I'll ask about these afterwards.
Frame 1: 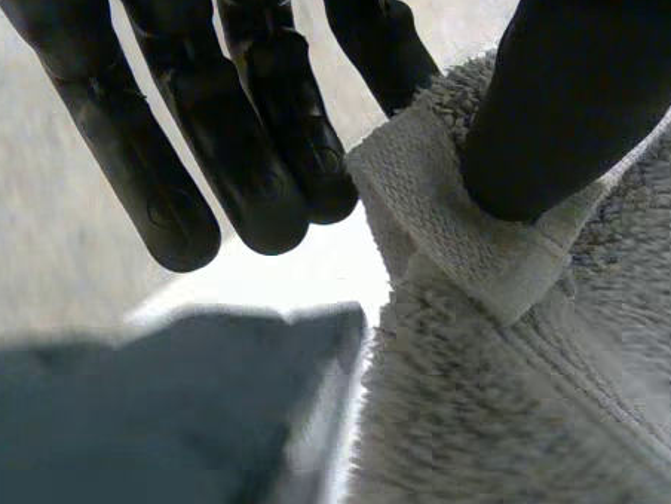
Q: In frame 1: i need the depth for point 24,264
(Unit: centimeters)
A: 58.8 centimetres
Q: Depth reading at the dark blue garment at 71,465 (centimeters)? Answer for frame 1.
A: 27.4 centimetres
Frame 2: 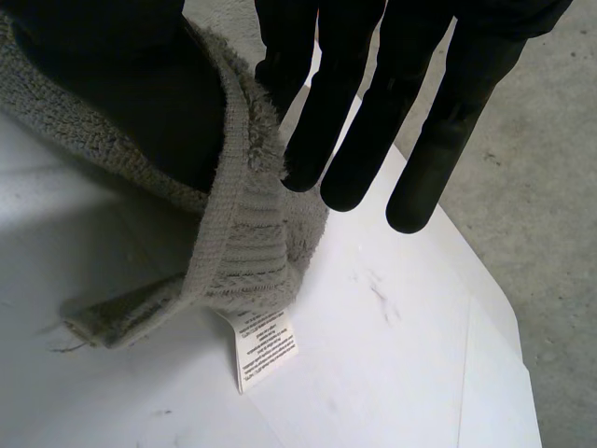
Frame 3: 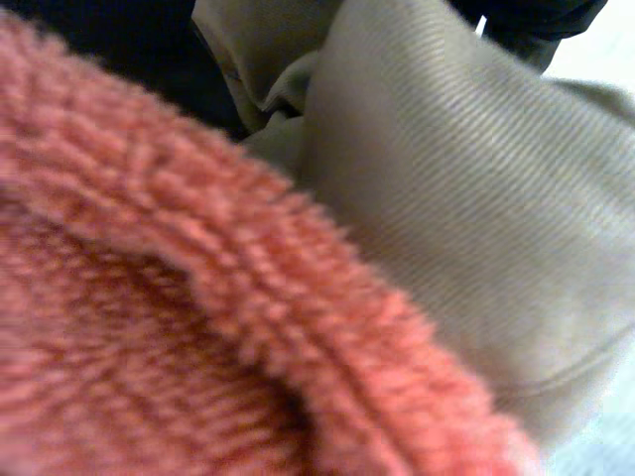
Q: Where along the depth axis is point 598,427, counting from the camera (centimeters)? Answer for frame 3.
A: 44.1 centimetres
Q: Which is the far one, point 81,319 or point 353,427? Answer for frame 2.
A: point 353,427
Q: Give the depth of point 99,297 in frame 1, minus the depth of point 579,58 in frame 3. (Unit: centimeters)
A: 11.3 centimetres
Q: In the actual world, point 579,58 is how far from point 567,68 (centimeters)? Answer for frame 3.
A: 2.1 centimetres
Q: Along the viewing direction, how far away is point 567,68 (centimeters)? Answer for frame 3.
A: 51.5 centimetres
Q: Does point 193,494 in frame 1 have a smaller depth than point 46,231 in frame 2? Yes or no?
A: no
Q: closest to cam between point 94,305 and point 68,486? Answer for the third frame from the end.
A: point 68,486
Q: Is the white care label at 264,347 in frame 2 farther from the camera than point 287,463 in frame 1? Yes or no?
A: no
